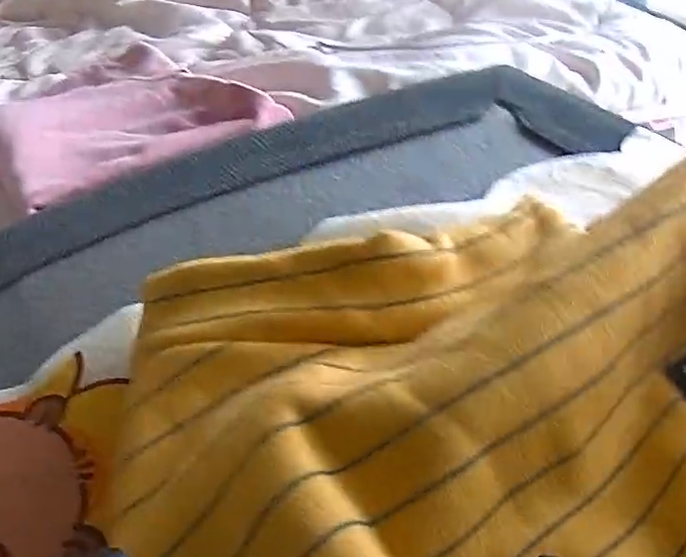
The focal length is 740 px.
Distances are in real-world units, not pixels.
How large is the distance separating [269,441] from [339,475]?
0.018 m

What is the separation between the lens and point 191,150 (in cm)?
42.5

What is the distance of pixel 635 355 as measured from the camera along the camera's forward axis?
0.217 meters

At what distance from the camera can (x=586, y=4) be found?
0.729 m

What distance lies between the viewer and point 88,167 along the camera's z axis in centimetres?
41.6

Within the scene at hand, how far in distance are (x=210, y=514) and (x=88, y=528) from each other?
0.202 ft

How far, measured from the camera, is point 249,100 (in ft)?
1.519

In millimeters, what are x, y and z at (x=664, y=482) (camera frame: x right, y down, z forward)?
(94, 57, 196)

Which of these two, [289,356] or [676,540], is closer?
[676,540]

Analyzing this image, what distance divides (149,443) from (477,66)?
0.422 meters

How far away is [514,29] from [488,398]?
1.705ft

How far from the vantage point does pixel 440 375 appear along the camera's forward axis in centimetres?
19.3

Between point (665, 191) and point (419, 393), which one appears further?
point (665, 191)

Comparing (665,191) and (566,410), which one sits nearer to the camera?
(566,410)

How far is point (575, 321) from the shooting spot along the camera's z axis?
0.209m

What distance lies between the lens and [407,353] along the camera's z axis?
21.2cm

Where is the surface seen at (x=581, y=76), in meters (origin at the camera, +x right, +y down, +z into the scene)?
(0.190, -0.167, 0.566)
